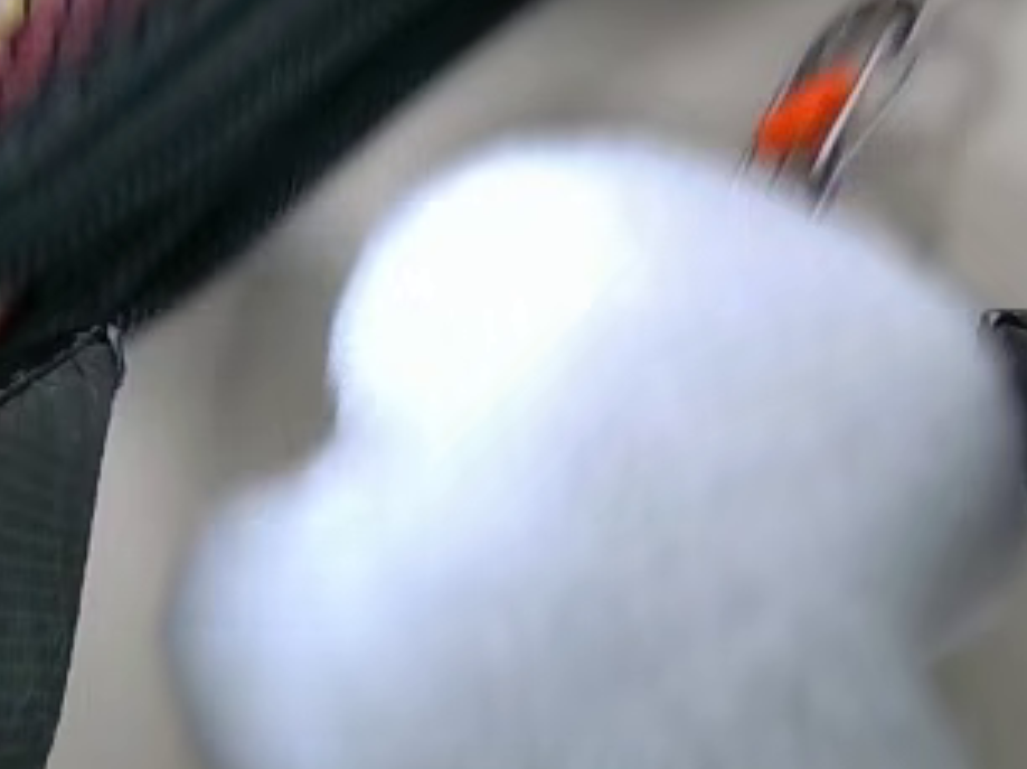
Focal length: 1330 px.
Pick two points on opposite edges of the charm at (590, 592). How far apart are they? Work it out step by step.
Physical span ≈ 5.6 cm
Edge pixels: (201, 538), (956, 643)
Span in the image = √((956 - 201)² + (643 - 538)²) = 762 px
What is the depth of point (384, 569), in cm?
8.8
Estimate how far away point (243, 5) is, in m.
0.113
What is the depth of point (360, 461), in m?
0.092
